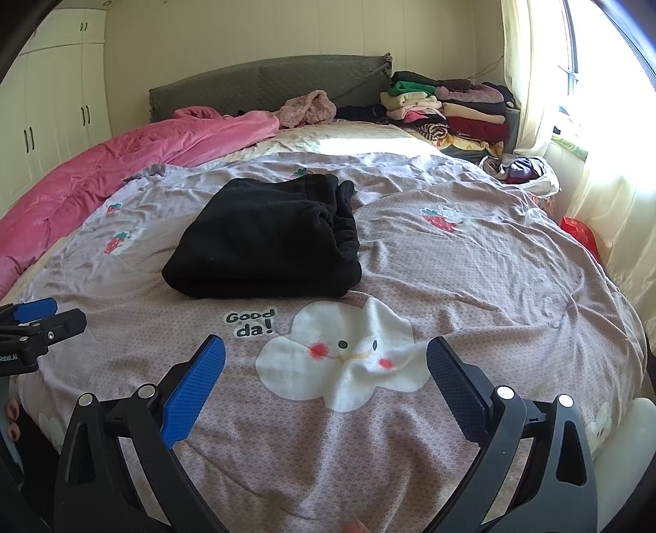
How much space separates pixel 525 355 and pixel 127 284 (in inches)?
17.87

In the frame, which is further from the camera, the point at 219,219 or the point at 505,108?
the point at 505,108

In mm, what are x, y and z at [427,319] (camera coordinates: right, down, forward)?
(88, 44, 205)

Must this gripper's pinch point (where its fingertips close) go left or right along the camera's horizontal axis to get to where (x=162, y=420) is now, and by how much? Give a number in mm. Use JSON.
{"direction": "left", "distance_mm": 51}

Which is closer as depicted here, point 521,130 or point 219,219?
point 219,219

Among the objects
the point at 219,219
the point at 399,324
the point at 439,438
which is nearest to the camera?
the point at 439,438

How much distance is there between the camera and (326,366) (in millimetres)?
178

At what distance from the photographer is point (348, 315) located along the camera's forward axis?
0.213 meters

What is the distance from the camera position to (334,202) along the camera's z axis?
30.7 cm

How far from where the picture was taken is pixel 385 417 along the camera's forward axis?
145 millimetres

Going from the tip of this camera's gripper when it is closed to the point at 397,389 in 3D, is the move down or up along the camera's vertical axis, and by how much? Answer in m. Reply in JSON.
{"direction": "down", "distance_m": 0.049}

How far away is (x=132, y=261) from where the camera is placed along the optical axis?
30.5 cm

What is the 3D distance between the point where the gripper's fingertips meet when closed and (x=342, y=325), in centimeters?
7.8

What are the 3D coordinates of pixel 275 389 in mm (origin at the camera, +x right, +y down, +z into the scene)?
(-36, 87, 166)

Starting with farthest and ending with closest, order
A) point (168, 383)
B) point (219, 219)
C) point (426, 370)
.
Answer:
point (219, 219), point (426, 370), point (168, 383)

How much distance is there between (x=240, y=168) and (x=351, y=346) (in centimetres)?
52.6

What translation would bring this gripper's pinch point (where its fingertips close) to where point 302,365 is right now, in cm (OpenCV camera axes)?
(-1.8, 3.6, 5.0)

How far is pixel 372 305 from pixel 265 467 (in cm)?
15.1

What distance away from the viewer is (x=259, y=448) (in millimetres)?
133

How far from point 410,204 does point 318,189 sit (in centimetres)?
15.6

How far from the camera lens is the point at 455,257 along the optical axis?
268 mm

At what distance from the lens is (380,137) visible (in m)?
1.017

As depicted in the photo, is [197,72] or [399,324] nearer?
[399,324]

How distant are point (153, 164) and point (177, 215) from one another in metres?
0.567

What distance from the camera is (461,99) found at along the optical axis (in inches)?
49.96

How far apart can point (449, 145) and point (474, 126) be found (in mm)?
273

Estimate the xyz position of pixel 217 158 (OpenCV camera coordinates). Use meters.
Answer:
(-0.439, -0.448, 0.880)
